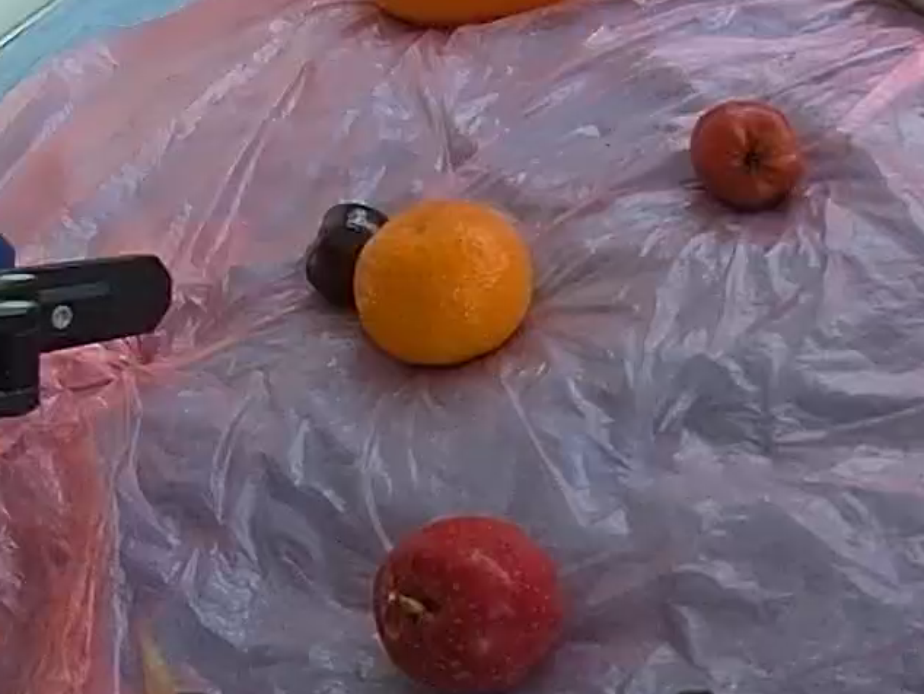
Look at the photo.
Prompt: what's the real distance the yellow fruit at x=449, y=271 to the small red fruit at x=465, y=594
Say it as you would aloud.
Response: Nine centimetres.

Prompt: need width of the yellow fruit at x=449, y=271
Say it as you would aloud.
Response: Four centimetres.

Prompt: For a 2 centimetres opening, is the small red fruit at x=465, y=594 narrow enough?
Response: No.

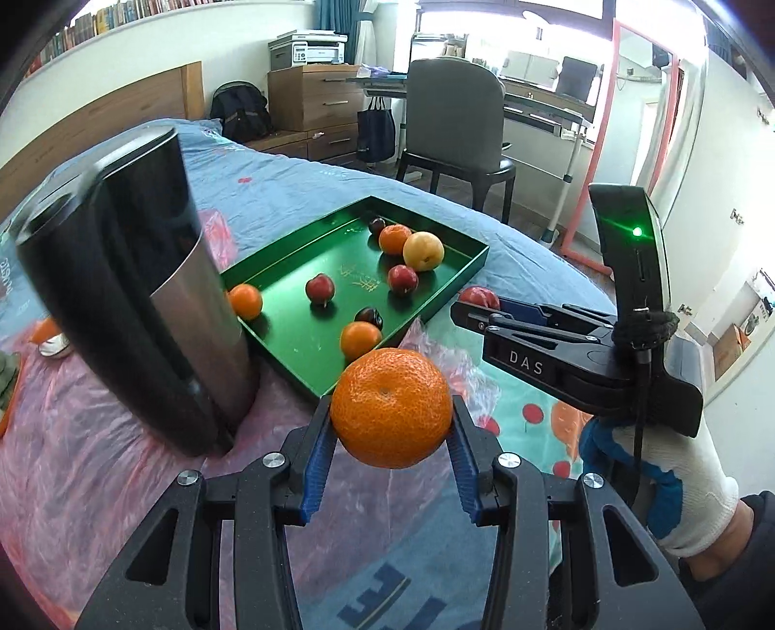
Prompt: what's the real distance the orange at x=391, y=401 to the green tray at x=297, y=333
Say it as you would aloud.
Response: Twenty-three centimetres.

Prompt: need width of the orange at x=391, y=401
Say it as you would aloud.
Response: Four centimetres.

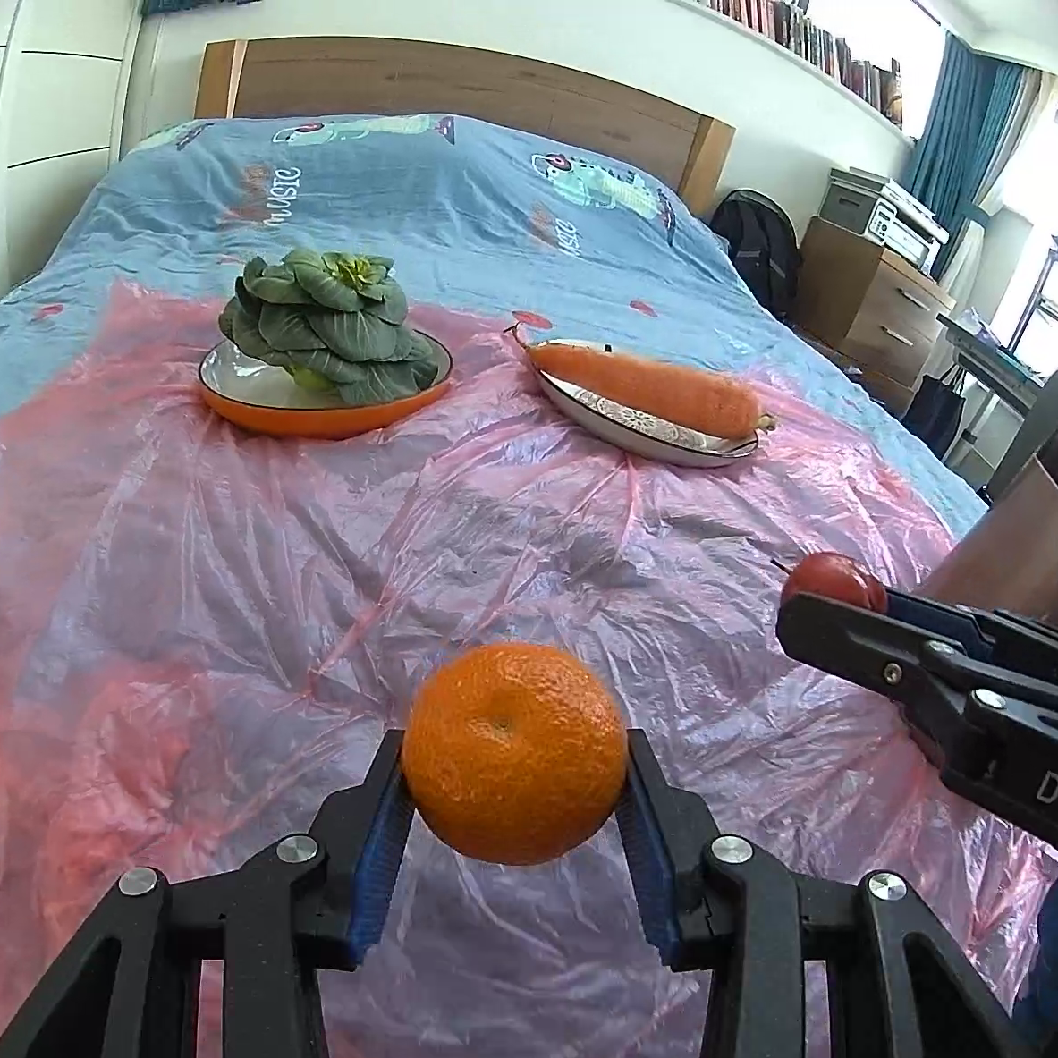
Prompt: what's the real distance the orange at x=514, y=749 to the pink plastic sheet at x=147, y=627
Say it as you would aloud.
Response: Sixteen centimetres.

